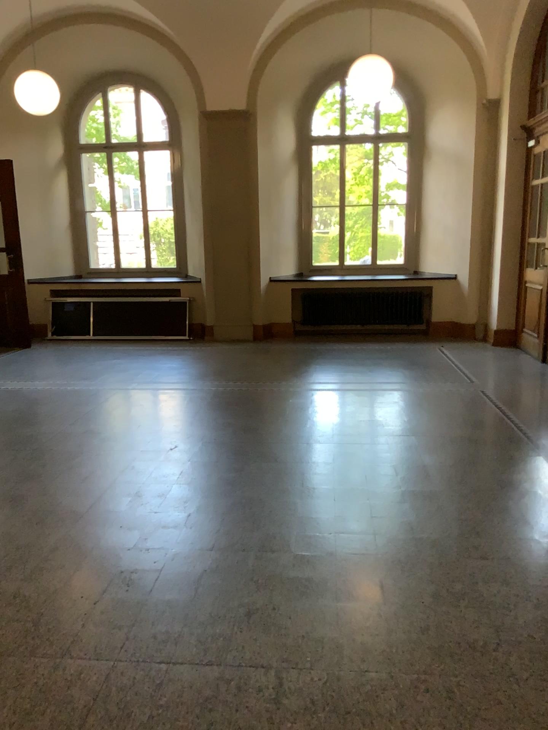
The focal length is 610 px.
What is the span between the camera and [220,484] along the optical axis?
12.3ft

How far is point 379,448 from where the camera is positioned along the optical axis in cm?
432

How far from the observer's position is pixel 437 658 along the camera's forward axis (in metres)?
2.15

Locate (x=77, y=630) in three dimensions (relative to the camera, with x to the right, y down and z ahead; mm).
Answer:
(-761, 1063, 2352)

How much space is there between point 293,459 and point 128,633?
1.99 meters

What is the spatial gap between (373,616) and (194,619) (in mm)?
717

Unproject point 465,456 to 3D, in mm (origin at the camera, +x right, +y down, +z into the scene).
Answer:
(1304, 673, 4102)

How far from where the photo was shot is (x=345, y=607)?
2.47 meters

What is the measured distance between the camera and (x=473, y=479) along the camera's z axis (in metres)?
3.72

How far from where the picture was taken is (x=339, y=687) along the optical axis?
6.68ft

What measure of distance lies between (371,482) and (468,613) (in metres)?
1.36

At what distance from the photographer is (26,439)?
463cm

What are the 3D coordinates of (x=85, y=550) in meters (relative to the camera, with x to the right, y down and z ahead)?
(-0.91, 0.95, 2.96)

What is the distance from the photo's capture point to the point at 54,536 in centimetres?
311

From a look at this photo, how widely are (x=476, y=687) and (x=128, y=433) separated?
131 inches

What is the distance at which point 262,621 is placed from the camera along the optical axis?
2.39 metres

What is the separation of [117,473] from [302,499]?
4.12 feet
